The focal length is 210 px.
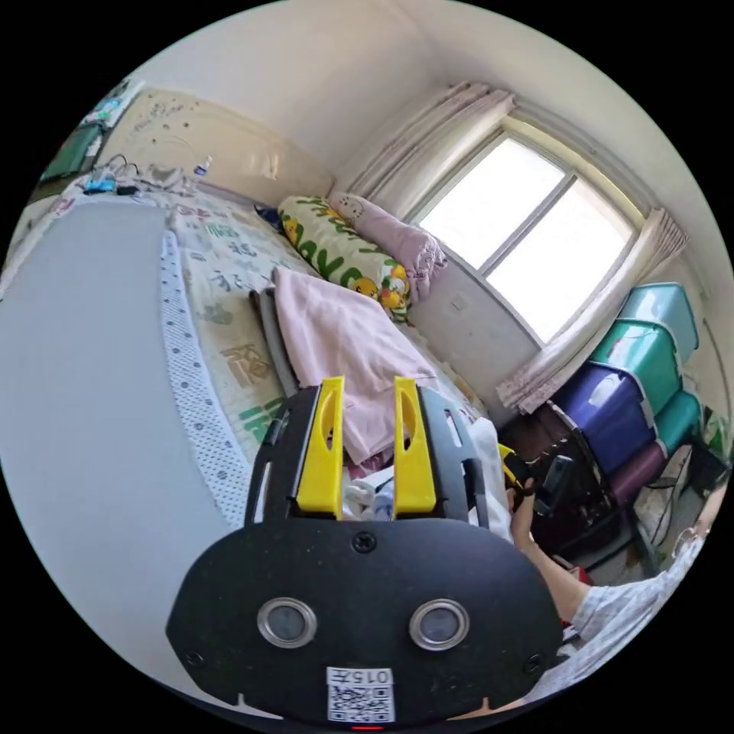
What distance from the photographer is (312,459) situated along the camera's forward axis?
74mm

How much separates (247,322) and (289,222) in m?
1.159

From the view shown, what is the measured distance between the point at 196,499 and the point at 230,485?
1.86 inches

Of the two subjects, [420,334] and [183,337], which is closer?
[183,337]

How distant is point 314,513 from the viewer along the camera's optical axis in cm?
6.1

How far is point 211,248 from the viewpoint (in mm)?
541

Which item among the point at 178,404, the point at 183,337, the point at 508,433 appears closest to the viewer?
the point at 178,404

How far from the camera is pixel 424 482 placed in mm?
67

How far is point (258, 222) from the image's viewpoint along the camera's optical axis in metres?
1.077

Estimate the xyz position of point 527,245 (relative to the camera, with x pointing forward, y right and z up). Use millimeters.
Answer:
(1293, 1306, 1075)

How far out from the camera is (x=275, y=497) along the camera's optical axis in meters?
0.061

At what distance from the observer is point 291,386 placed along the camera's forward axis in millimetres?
355

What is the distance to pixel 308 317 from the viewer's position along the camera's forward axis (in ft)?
1.426

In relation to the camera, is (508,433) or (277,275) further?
(508,433)

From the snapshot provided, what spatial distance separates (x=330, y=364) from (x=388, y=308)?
975mm

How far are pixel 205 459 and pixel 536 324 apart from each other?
196.2 centimetres

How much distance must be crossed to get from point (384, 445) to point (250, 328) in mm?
367

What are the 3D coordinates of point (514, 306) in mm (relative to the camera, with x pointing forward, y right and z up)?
(1443, 1152, 551)

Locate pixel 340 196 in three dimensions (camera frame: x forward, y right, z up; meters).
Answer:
(1.241, -0.218, 1.300)

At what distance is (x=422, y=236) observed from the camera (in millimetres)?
1052

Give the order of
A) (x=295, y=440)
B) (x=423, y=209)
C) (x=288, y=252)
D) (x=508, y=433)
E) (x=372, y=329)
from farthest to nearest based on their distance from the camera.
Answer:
(x=423, y=209) > (x=508, y=433) > (x=288, y=252) > (x=372, y=329) > (x=295, y=440)

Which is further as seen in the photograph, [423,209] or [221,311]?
[423,209]

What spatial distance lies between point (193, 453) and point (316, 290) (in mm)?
430
